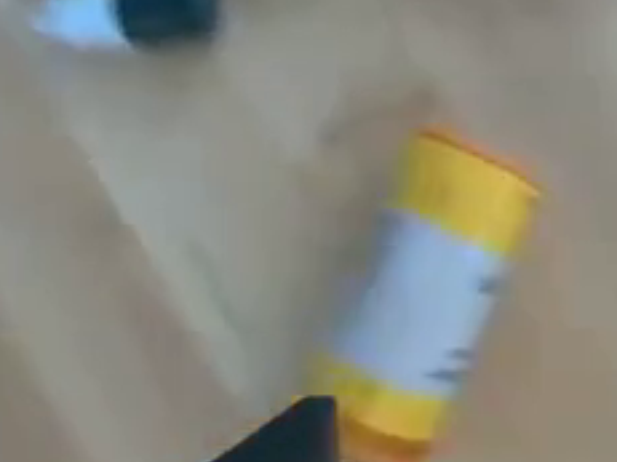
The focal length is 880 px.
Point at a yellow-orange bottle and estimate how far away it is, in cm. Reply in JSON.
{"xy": [455, 220], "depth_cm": 18.7}
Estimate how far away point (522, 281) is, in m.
0.221
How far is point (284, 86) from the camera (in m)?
0.227
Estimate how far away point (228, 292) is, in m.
0.230
